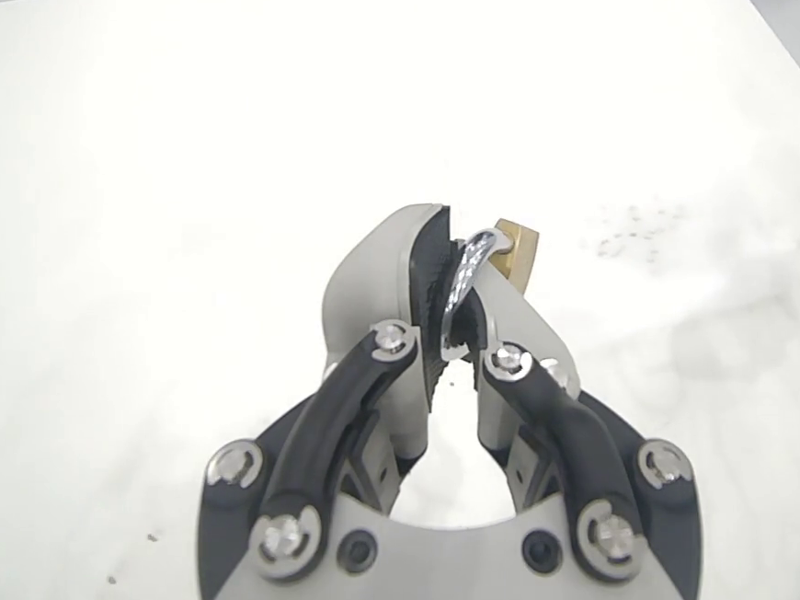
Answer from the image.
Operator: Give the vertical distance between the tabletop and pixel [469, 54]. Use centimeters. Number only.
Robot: 0.0
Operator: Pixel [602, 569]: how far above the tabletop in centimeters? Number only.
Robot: 21.3
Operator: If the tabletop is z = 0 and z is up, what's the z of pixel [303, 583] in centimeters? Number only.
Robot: 19.9
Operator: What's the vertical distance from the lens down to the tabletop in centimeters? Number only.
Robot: 27.0
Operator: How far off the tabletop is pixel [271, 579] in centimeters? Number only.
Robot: 20.0
